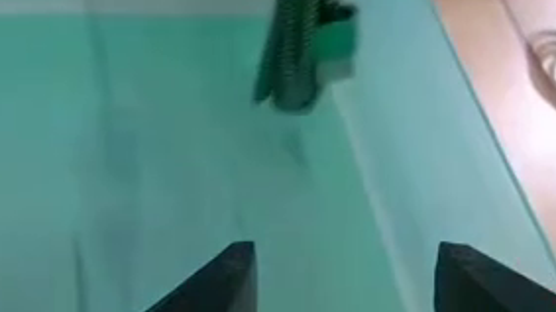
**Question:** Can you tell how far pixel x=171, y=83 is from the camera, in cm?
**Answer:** 25.6 cm

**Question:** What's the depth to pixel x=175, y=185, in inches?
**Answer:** 9.1 in

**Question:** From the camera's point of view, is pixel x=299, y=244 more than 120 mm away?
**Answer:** Yes

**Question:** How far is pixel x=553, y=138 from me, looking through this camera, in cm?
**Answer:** 29.2 cm

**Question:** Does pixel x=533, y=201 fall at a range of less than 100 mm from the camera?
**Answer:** No

